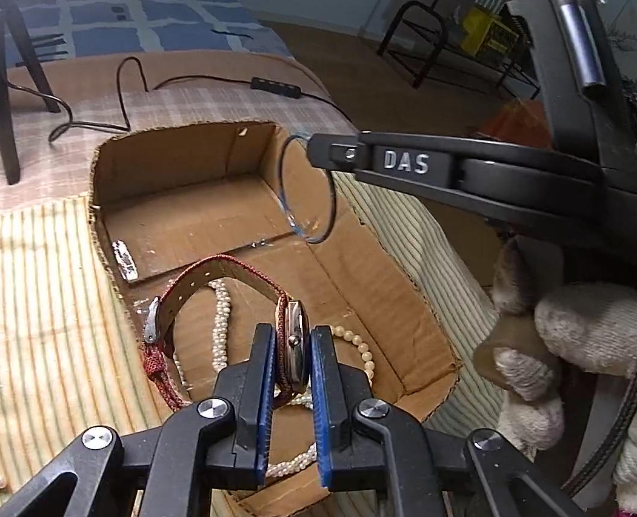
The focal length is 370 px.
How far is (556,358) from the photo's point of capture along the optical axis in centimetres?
10.1

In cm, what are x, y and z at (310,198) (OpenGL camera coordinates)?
(-0.7, 5.0, -31.1)

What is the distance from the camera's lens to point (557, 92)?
79mm

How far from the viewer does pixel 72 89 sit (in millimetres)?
330

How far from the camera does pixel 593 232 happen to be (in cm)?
7.3

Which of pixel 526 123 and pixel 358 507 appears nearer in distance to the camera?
pixel 358 507

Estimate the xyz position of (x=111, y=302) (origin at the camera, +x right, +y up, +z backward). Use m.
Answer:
(-0.141, -0.032, -0.227)

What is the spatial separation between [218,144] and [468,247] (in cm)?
91.0

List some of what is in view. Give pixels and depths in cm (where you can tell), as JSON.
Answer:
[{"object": "open cardboard box", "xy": [168, 174], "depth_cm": 28.5}, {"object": "wristwatch", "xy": [294, 350], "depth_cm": 11.9}, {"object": "bead bracelet", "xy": [359, 344]}, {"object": "bangle", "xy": [308, 189]}, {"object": "red woven strap", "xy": [211, 271]}]

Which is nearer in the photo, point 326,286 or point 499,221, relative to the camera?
point 499,221

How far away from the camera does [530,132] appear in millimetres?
1336

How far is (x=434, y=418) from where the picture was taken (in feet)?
0.906

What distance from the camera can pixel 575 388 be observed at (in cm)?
10.4

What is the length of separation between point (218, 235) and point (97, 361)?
136mm

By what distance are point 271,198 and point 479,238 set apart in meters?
0.932

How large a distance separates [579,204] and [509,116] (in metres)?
1.635

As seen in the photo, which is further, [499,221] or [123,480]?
[499,221]

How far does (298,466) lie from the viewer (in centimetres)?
20.6
